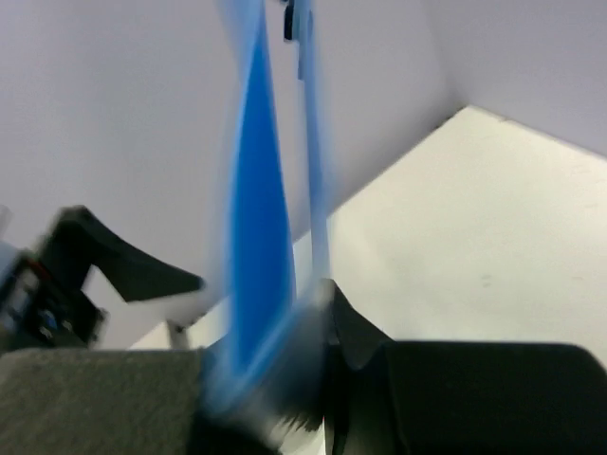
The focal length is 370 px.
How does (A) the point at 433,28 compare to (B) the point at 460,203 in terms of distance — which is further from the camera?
(A) the point at 433,28

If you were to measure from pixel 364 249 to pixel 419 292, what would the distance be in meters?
0.128

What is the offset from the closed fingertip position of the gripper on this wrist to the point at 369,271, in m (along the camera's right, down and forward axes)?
(0.099, 0.043, 0.443)

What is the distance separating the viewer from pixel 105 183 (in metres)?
0.570

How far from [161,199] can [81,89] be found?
0.639 feet

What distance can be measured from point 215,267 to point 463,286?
0.454 metres

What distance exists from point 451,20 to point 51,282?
64.6 centimetres

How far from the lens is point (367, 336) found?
87 mm

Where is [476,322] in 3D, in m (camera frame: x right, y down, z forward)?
(0.210, 0.116, 0.462)

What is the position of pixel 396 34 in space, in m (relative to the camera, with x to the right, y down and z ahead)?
(0.150, -0.331, 0.626)

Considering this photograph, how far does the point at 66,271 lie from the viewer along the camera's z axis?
271 millimetres

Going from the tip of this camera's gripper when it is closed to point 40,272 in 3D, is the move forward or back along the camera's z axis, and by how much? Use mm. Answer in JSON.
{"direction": "forward", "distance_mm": 104}

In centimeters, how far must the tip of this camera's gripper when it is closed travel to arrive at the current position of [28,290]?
20.4

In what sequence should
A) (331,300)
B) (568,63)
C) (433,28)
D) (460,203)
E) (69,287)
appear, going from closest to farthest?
(331,300)
(69,287)
(568,63)
(460,203)
(433,28)

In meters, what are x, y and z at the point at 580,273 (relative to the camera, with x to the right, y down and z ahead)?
(0.322, 0.051, 0.436)

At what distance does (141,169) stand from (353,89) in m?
0.377

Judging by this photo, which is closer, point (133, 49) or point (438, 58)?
point (133, 49)

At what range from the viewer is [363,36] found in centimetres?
60.6

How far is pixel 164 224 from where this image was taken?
0.643 m

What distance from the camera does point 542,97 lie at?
53.3cm

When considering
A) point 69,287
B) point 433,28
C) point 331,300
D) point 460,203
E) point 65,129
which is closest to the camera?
point 331,300

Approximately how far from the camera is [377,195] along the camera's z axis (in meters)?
0.683

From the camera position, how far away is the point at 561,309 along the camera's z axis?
424 mm

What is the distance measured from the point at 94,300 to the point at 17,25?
43.9 centimetres

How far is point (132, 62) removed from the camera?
501mm

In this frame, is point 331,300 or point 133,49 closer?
point 331,300

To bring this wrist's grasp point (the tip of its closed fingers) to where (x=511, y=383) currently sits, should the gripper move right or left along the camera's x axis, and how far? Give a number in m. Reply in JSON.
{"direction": "right", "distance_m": 0.020}
